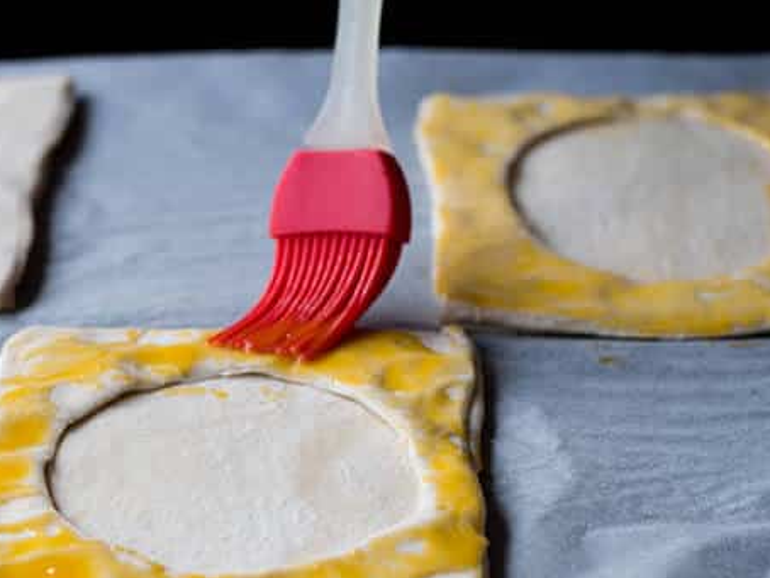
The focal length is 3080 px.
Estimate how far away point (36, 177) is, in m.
0.74
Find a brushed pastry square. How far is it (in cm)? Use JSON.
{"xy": [221, 490], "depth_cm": 62.9}
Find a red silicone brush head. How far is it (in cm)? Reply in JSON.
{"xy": [326, 251], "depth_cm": 69.0}
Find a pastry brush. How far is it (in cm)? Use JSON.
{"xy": [346, 133], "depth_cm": 69.9}
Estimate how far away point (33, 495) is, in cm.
62.5
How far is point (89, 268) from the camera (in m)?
0.72
